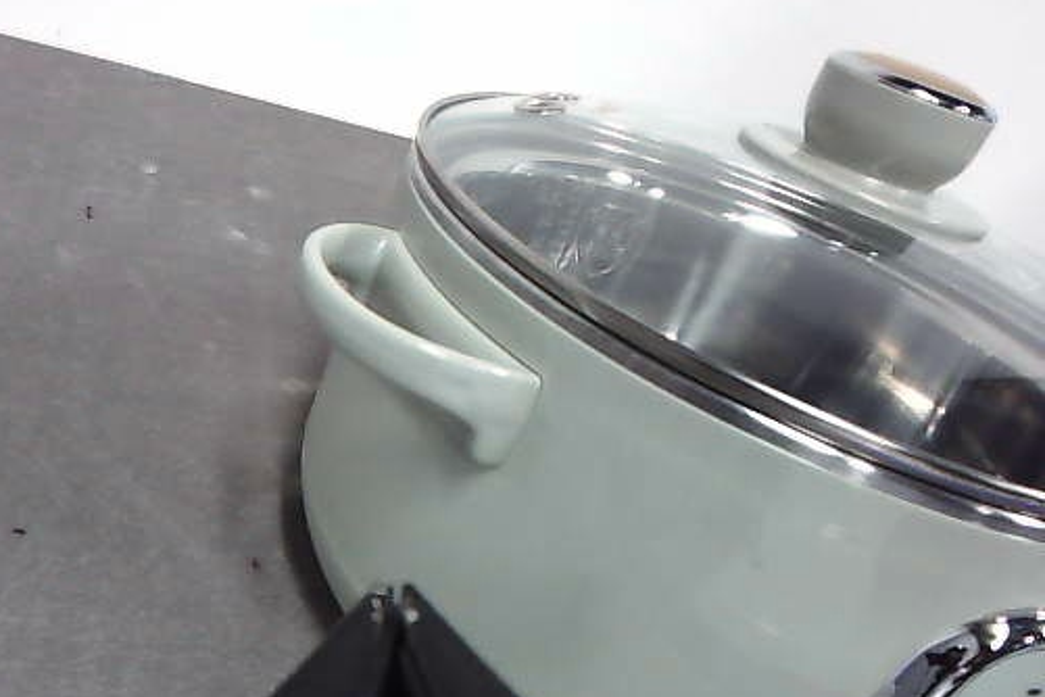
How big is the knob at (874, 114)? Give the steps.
True size ~ 5.2 cm
Endpoints: (814, 90), (974, 154)
Size in pixels = sqrt((974 - 814)**2 + (154 - 90)**2) = 172 px
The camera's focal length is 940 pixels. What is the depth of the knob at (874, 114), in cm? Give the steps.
Depth = focal length * true size / size in pixels = 940 * 5.2 / 172 = 28.4 cm
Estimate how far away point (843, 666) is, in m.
0.21
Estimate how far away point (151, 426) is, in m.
0.36
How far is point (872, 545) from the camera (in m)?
0.20
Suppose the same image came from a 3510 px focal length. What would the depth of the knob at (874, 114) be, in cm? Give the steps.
Depth = focal length * true size / size in pixels = 3510 * 5.2 / 172 = 106.1 cm
